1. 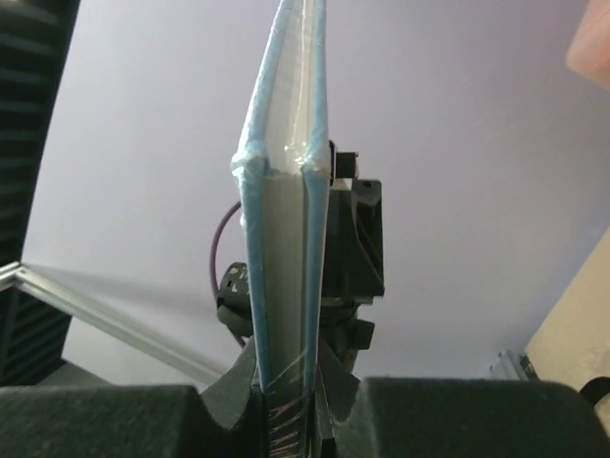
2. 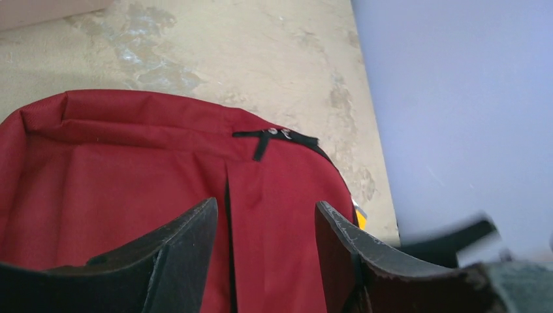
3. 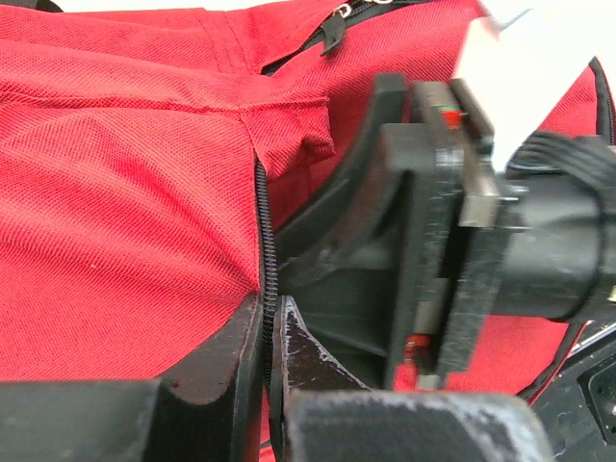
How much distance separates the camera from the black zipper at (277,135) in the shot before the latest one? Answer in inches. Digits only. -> 14.0
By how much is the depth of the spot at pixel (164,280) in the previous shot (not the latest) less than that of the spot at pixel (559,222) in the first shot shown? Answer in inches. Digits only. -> 21.9
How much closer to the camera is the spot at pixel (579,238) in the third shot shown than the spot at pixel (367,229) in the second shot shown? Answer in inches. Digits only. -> 19.5
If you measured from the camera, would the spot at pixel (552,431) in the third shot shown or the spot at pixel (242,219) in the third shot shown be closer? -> spot at pixel (242,219) in the third shot shown
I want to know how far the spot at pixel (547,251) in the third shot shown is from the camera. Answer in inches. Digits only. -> 5.1
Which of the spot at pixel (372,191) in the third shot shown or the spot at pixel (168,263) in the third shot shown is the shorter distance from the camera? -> spot at pixel (372,191) in the third shot shown
